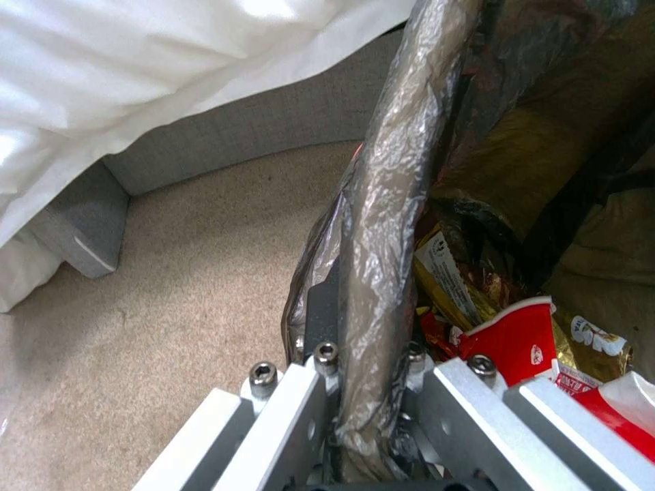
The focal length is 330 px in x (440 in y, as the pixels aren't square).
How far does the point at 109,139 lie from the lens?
1.397 feet

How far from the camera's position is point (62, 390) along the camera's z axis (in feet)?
1.710

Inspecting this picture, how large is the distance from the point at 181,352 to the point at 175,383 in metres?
0.036

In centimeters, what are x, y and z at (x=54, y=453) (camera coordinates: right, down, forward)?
(-39.4, 22.3, 47.8)

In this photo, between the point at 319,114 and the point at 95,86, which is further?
the point at 319,114

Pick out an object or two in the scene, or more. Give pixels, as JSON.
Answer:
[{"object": "black liner bag", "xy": [382, 224]}, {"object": "yellow wrapper", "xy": [444, 273]}]

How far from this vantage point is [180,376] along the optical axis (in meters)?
0.487

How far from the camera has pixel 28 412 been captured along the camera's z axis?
0.518 m

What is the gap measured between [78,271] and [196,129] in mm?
308

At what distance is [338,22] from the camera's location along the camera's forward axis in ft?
1.092

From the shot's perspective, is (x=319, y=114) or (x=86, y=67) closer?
(x=86, y=67)

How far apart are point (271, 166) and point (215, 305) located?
22.3 centimetres

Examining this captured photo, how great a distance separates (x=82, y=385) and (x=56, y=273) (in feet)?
0.725

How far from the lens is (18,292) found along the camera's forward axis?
1.936ft

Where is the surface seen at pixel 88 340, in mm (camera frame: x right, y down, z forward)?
(-398, 116, 552)

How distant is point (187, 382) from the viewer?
1.575ft

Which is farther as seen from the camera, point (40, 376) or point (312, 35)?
point (40, 376)

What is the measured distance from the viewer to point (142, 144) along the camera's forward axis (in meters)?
0.609
